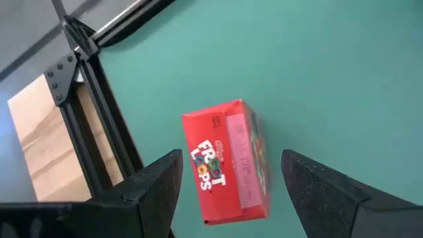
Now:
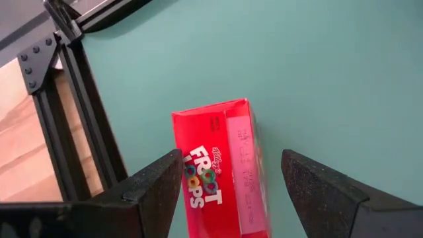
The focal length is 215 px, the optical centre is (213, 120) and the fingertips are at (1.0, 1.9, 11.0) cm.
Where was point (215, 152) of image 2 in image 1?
[217, 144]
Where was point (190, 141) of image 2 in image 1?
[197, 137]
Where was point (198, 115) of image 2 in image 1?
[203, 115]
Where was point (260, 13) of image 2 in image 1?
[257, 18]
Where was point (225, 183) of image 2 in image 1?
[227, 169]
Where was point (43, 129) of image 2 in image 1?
[70, 136]
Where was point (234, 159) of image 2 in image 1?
[234, 149]
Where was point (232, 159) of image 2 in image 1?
[232, 149]
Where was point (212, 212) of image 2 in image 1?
[218, 192]
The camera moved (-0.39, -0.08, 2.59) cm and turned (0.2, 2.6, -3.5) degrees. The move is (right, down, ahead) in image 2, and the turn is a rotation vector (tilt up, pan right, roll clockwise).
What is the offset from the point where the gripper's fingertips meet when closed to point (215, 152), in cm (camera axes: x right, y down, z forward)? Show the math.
Same point in image 1: (217, 144)
Lens distortion: small
With the camera's turn undone = (217, 144) rotated by (-0.2, -2.6, 3.5) degrees = (206, 145)
Shift in x = 206 - 215 = -9 px, too small to triangulate
Depth ≈ 10.9 cm
Right of the camera = (x - centre x) × depth / focal length = (215 - 213) × 10.9 / 215 = 0.1 cm
Down from the camera = (y - centre y) × depth / focal length = (152 - 120) × 10.9 / 215 = 1.6 cm
From the fingertips = (right, down, depth) - fingertips = (0.1, 1.6, 10.9) - (1.0, 1.9, 11.0) = (-0.9, -0.3, -0.1) cm
Between the fingers? yes
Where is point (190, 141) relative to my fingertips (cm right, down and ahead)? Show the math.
Same point in image 1: (197, 137)
Lens distortion: small
With the camera's turn undone = (197, 137) rotated by (-0.2, -2.6, 3.5) degrees = (186, 137)
Shift in x = 186 - 190 = -4 px, too small to triangulate
Depth ≈ 11.2 cm
Right of the camera = (x - centre x) × depth / focal length = (190 - 213) × 11.2 / 215 = -1.2 cm
Down from the camera = (y - centre y) × depth / focal length = (141 - 120) × 11.2 / 215 = 1.1 cm
From the fingertips = (right, down, depth) - fingertips = (-1.2, 1.1, 11.2) - (1.0, 1.9, 11.0) = (-2.2, -0.8, 0.2) cm
Between the fingers? maybe
